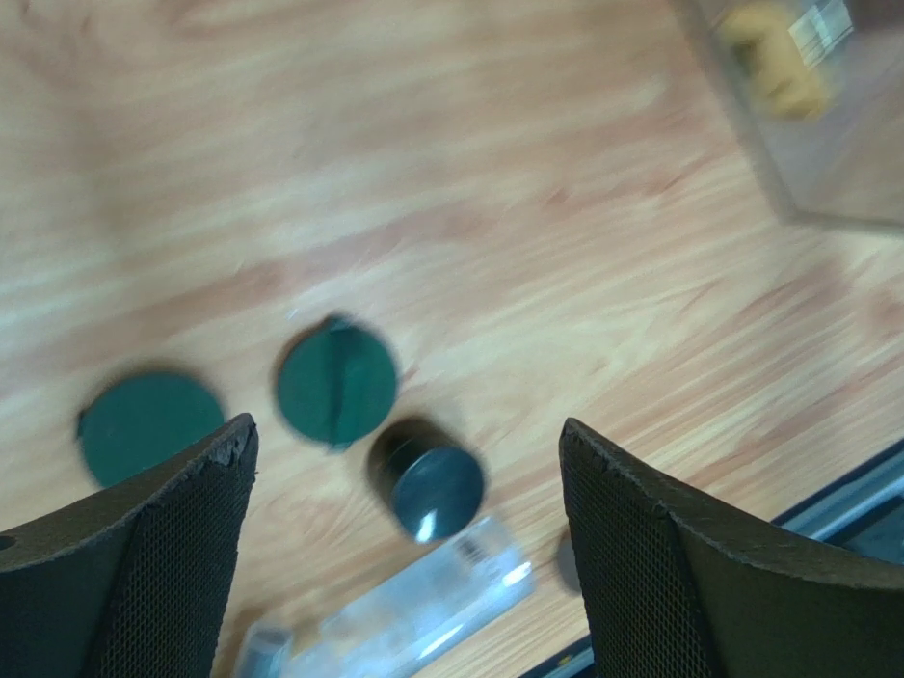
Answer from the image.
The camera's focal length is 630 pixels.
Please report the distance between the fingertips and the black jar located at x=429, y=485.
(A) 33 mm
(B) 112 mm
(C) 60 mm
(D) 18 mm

(B) 112 mm

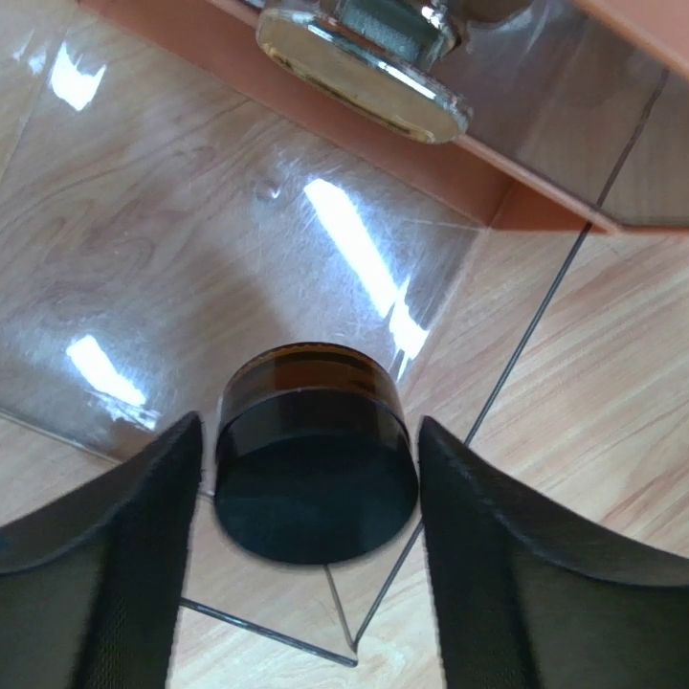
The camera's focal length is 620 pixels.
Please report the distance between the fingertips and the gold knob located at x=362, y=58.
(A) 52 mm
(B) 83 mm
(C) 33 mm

(B) 83 mm

